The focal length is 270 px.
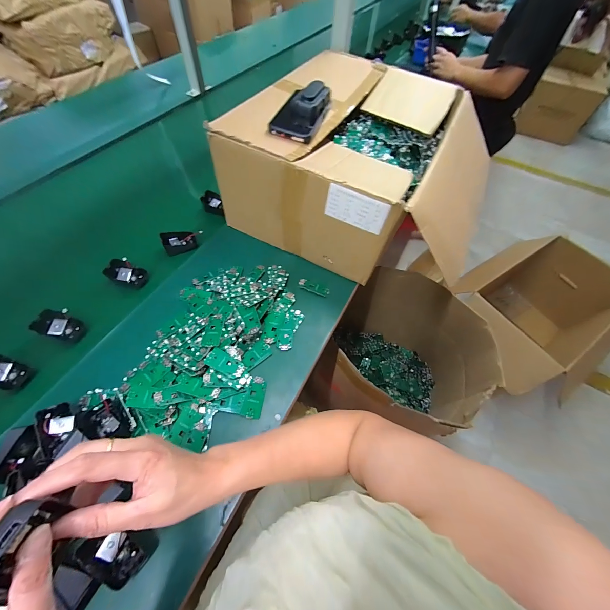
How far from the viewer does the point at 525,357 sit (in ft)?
3.19

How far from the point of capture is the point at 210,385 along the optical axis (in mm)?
422

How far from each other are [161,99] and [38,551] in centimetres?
139.5

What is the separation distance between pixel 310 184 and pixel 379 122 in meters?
0.35

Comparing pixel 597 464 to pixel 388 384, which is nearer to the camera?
pixel 388 384

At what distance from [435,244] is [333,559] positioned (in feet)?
1.37

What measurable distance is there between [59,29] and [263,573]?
229.6cm

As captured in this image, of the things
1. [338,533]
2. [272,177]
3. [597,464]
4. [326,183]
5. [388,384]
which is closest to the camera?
[338,533]

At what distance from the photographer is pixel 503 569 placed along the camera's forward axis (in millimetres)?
145

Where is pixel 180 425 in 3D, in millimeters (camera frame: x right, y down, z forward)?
(-187, 182, 400)

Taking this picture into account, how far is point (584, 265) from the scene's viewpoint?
3.973 ft

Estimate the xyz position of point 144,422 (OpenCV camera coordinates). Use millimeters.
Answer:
(-239, 175, 395)

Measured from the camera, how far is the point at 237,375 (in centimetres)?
43.8

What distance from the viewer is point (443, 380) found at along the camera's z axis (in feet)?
3.08

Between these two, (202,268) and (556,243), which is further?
(556,243)

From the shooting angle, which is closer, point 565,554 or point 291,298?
point 565,554

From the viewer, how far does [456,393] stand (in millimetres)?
859

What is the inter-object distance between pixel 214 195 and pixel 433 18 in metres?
1.34

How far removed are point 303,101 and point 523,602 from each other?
640mm

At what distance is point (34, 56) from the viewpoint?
133.3 cm

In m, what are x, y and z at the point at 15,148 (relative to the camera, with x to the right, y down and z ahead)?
(-1.202, -0.650, 1.104)

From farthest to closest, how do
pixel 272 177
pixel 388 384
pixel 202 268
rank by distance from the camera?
pixel 388 384 > pixel 202 268 > pixel 272 177

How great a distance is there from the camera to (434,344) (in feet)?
3.15
